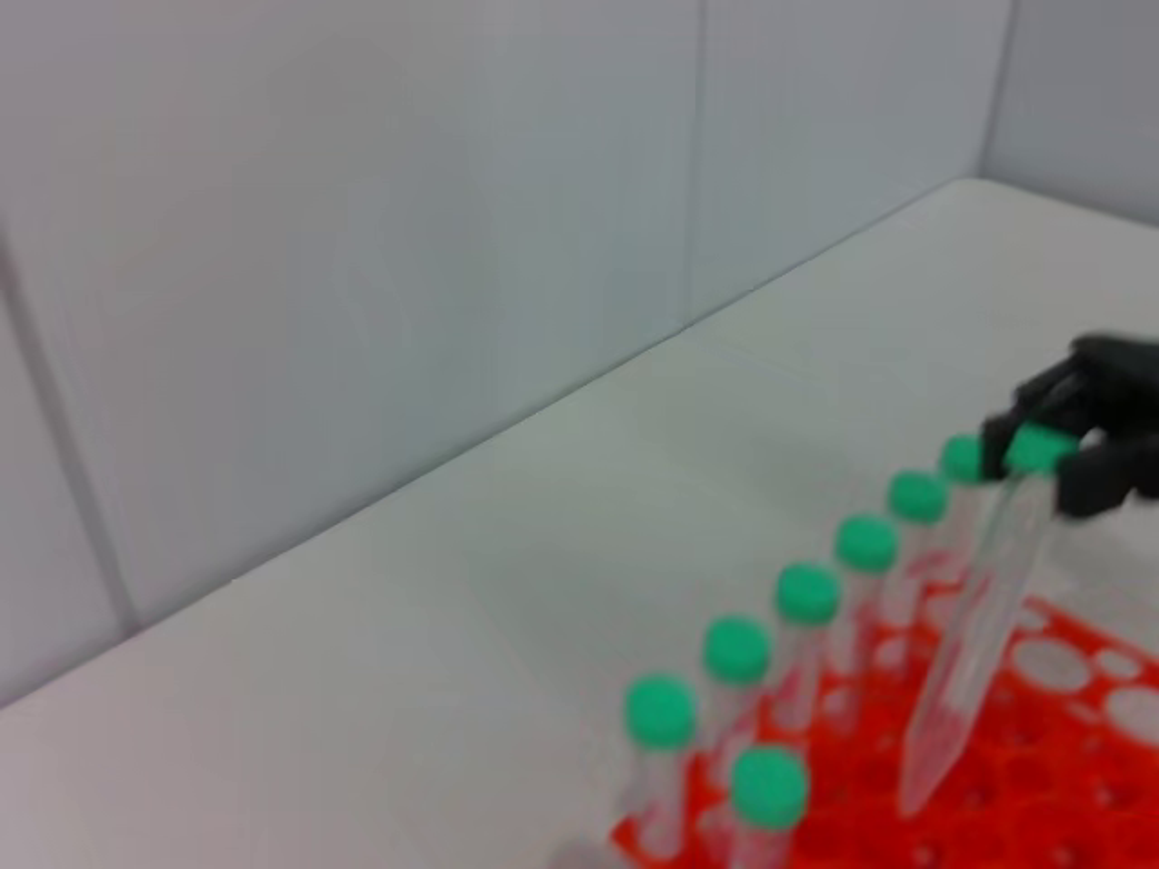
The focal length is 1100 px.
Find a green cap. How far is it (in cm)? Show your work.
Location: (770, 777)
Edge pixels: (770, 748), (770, 828)
Apparent size = 828 - 748 = 80 px
True size ≈ 2.0 cm
Distance = focal length × true size / apparent size = 1100 × 2.0 / 80 = 27.5 cm
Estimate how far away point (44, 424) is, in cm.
43.1
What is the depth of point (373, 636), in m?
0.502
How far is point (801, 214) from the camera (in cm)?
76.0
